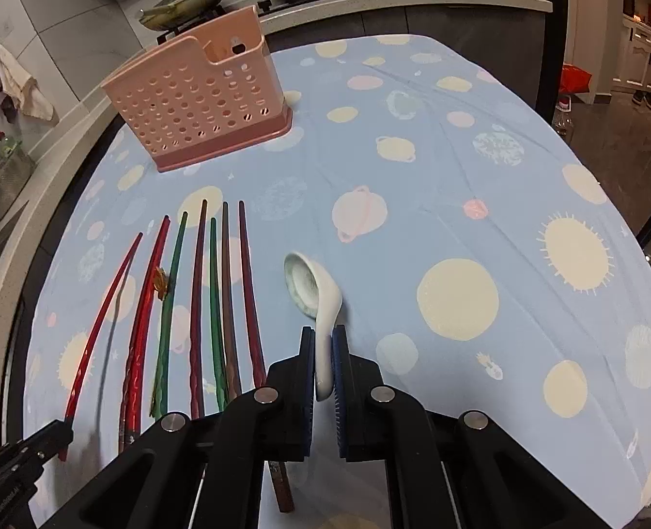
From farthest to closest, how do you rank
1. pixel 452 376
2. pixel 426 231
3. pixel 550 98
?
1. pixel 550 98
2. pixel 426 231
3. pixel 452 376

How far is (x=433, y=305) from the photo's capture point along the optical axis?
0.171 meters

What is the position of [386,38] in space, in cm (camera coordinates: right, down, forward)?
(10.5, -38.6, 39.8)

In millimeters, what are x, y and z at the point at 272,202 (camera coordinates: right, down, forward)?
(-44, -53, 248)

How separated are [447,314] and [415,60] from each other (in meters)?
0.384

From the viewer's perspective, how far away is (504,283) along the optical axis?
0.166 m

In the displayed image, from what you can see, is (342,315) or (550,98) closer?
(342,315)

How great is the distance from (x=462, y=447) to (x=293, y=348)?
132 mm

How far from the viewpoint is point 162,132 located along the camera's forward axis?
0.930 feet

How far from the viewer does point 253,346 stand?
183mm

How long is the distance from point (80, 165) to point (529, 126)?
76.2cm

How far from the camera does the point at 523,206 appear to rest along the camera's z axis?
191mm

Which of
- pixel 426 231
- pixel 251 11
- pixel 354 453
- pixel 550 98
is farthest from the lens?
pixel 550 98

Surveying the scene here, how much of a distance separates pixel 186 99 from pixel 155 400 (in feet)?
0.917

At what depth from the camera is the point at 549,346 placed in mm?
138

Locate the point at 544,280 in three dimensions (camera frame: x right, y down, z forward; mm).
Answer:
(144, 11, 159)

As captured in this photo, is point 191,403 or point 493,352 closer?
point 493,352

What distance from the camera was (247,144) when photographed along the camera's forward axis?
30.8 cm

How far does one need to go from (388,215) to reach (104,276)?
0.288m

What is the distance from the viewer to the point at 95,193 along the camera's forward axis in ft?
1.210

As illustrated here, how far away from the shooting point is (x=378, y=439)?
0.205ft

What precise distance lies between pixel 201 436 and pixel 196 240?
0.212 meters

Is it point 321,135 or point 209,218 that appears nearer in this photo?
point 209,218
